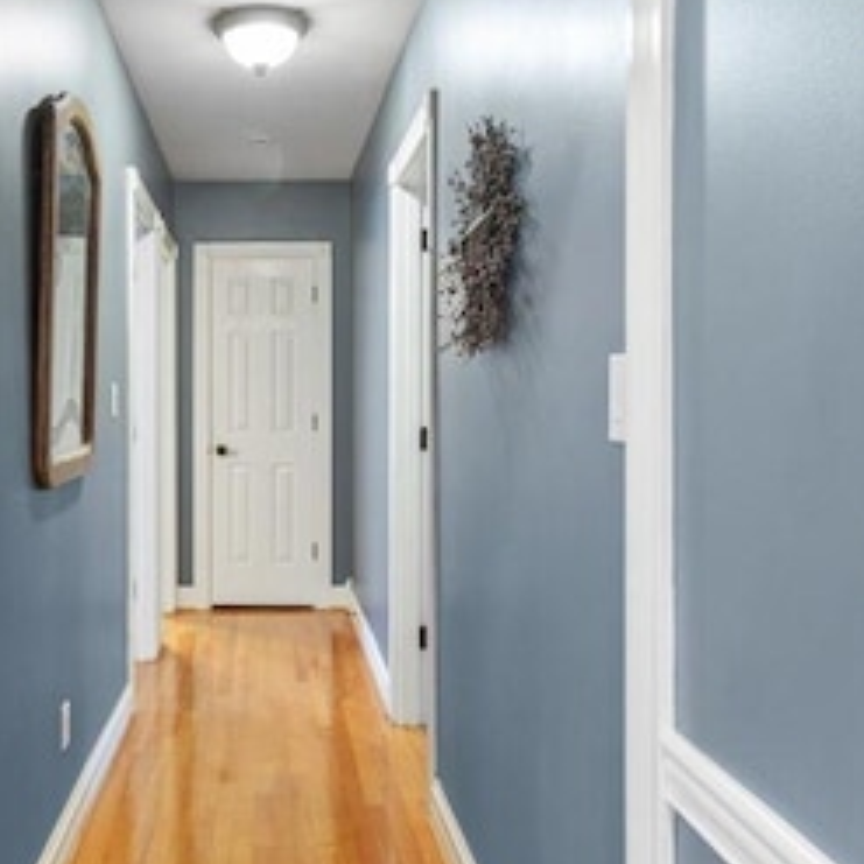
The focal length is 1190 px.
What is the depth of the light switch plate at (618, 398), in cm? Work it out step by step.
Opposite edges: (617, 352), (617, 444)
Real size: about 12.5 cm
Size in pixels = 444 - 352 = 92 px
Distance = focal length * real size / size in pixels = 1190 * 12.5 / 92 = 161.7 cm
